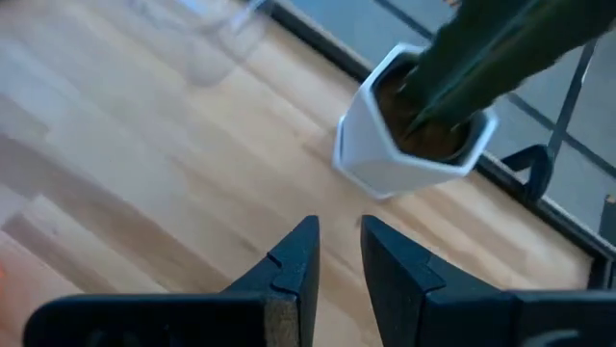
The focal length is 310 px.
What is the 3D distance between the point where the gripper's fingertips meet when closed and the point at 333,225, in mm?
279

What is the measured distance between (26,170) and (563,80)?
2.533 m

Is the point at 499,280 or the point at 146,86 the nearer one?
the point at 146,86

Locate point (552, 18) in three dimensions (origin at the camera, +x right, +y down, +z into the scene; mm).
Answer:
(134, -87, 172)

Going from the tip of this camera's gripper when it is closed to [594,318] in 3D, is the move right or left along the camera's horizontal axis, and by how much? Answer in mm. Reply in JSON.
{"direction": "right", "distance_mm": 21}

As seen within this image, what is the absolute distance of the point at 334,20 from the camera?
1661mm

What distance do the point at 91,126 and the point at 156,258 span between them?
0.560ft

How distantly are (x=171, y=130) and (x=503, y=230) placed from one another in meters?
0.466

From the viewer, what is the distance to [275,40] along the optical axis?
0.454 meters

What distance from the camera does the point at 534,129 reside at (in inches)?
68.08

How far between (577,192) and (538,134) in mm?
360

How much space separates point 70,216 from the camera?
12.57 inches

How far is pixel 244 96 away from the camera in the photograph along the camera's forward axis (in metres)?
0.413

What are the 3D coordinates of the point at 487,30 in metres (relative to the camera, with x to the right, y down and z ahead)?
(0.107, -0.089, 0.191)

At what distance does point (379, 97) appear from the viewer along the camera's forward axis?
305 millimetres

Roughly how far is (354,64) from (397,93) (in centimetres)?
17.6

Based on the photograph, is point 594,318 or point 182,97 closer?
point 594,318

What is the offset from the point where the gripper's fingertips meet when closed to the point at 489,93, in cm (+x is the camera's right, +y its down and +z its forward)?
(12.6, -8.1, 13.1)

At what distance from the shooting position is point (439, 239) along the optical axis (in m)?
0.412

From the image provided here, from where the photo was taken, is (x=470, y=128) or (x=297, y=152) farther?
(x=297, y=152)

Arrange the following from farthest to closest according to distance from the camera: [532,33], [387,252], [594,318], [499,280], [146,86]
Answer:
1. [499,280]
2. [146,86]
3. [532,33]
4. [387,252]
5. [594,318]

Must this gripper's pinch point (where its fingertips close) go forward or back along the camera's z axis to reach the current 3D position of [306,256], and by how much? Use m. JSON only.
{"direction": "back", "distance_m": 0.036}

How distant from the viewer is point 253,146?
39.2 cm

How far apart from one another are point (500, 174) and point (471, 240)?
11.4 cm

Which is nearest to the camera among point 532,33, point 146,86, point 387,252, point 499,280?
point 387,252

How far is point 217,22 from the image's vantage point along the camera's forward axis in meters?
0.440

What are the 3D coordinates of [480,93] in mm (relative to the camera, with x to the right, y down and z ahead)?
(132, -64, 245)
